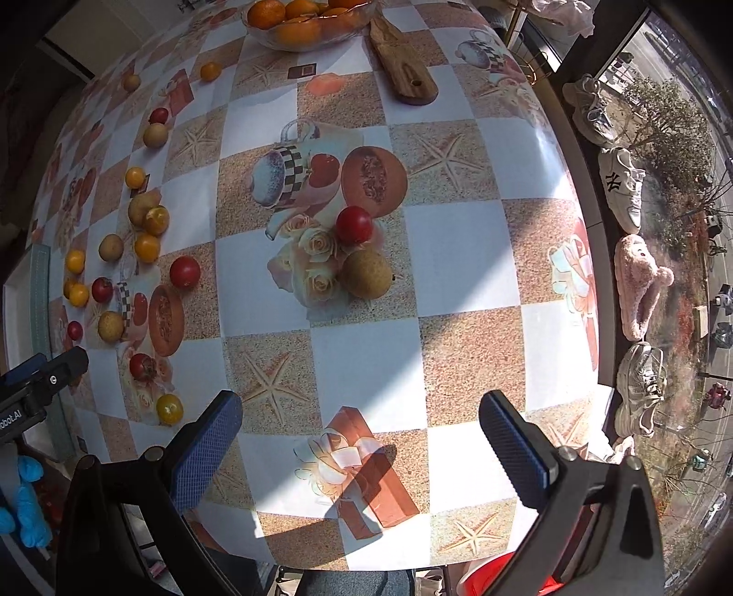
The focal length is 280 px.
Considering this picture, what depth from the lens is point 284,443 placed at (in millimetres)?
165

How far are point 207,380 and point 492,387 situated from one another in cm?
18.5

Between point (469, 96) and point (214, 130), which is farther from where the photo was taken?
point (214, 130)

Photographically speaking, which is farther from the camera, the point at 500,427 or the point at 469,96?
the point at 469,96

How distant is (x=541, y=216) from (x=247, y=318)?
0.199m

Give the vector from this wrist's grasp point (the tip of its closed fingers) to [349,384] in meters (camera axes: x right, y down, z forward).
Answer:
(-0.007, 0.005, 0.033)

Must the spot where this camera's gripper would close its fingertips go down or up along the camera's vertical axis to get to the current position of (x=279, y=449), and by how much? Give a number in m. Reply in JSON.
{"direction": "down", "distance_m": 0.053}

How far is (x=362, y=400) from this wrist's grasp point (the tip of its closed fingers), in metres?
0.035

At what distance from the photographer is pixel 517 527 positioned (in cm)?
14.2

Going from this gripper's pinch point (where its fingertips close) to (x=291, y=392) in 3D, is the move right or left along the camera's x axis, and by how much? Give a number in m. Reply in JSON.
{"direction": "left", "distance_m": 0.043}

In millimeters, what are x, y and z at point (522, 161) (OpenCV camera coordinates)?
(110, -103, 148)

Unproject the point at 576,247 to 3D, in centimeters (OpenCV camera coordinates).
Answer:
(14.3, -4.3, 14.2)

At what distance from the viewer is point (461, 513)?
14.9 centimetres

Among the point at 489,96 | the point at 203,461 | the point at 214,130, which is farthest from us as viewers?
the point at 214,130

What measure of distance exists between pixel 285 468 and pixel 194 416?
0.077 metres

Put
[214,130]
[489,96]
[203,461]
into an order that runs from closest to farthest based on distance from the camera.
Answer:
[203,461], [489,96], [214,130]

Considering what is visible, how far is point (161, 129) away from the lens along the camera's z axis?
0.538ft

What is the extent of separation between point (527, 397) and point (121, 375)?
317 millimetres

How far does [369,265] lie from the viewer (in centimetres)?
14.0

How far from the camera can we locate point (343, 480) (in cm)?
16.0

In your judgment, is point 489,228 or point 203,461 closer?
point 203,461

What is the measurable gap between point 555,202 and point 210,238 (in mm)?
238

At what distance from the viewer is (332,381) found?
163mm

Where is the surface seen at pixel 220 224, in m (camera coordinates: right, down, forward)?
(-0.096, -0.061, 0.172)

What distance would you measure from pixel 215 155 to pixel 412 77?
0.535ft

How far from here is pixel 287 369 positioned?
0.544 ft

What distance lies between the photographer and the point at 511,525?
143 millimetres
